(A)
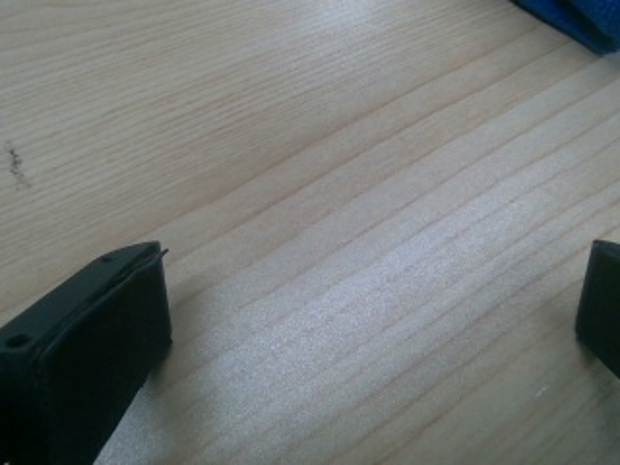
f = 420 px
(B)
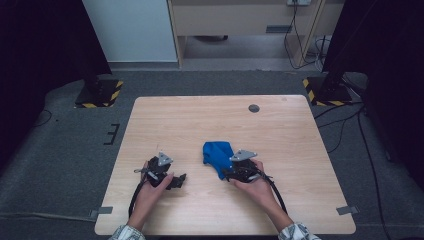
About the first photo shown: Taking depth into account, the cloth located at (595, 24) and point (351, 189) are 0.096 m apart.
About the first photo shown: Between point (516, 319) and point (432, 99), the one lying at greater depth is point (432, 99).
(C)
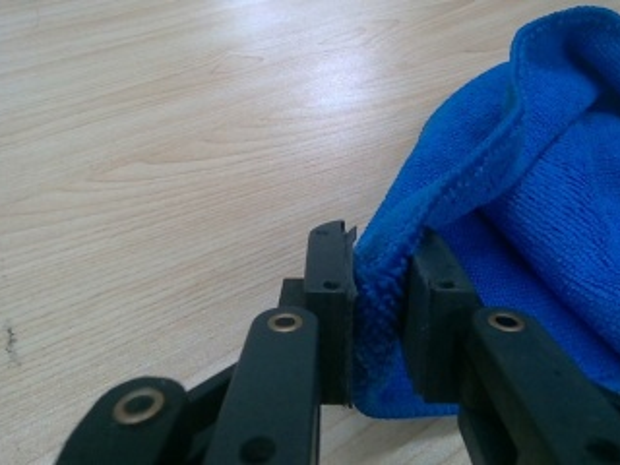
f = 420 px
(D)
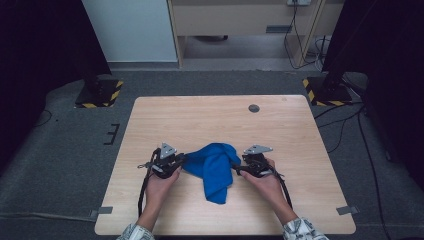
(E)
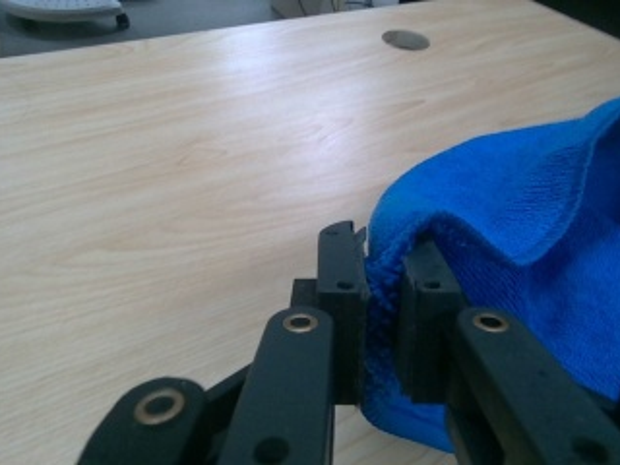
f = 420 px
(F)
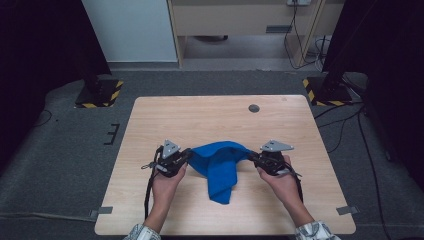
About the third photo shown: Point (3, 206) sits 0.179 m from the camera.
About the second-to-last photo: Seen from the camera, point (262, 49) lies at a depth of 0.385 m.
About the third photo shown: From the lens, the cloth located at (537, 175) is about 0.147 m away.
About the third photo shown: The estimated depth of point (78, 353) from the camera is 0.142 m.
